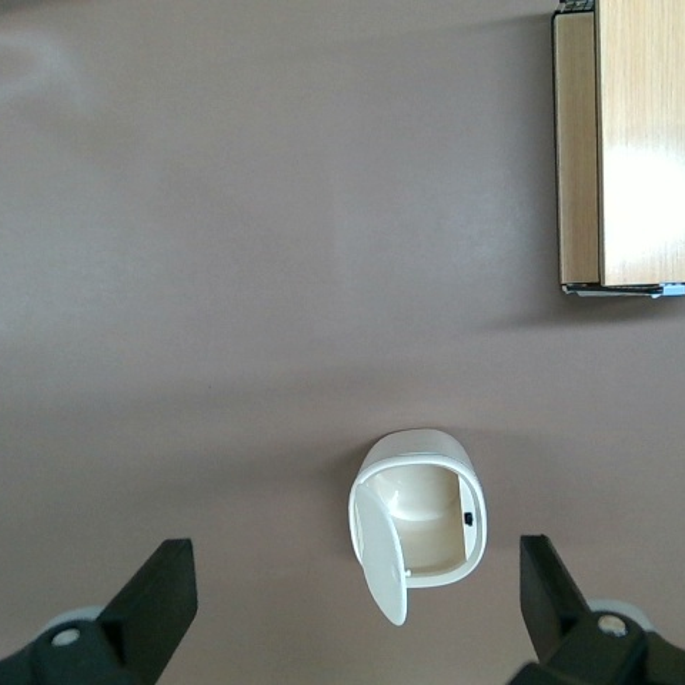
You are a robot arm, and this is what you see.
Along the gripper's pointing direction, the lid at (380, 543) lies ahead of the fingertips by 34.0 cm.
